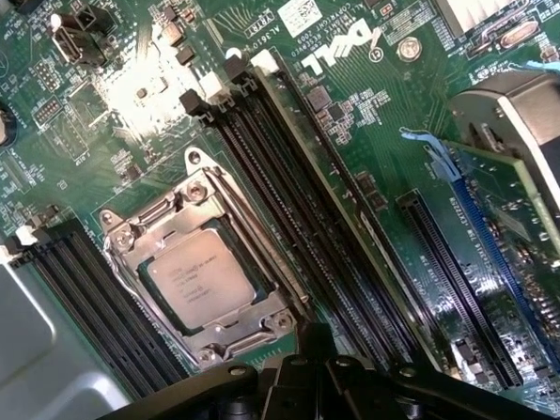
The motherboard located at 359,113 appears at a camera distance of 14 cm.
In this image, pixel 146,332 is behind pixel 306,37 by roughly 5 cm.
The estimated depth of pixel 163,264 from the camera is 17 cm.
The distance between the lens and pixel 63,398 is 18 cm.
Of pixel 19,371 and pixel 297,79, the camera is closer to pixel 297,79.
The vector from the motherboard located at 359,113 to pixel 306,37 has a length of 3 cm.
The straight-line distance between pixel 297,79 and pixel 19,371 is 18 cm.
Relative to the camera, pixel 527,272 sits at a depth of 11 cm.
